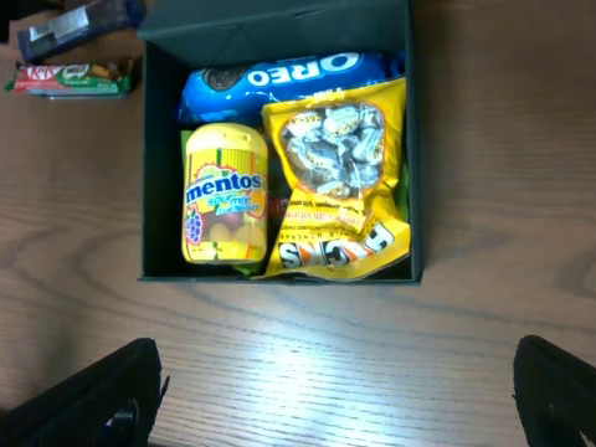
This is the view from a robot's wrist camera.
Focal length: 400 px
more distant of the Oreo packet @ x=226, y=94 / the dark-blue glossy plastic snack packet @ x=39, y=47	the dark-blue glossy plastic snack packet
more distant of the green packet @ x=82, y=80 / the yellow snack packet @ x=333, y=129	the green packet
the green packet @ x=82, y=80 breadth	1.2 inches
